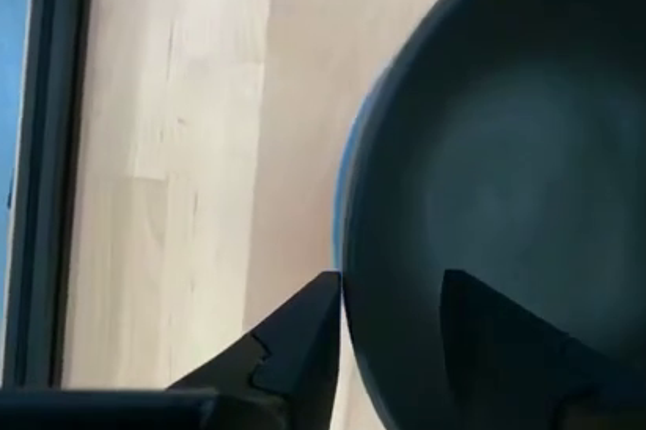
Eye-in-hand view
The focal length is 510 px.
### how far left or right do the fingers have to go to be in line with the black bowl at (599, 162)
Right: 2.6 in

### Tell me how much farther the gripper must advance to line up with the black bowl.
2.1 in

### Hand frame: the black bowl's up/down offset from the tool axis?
Up: 0.6 in

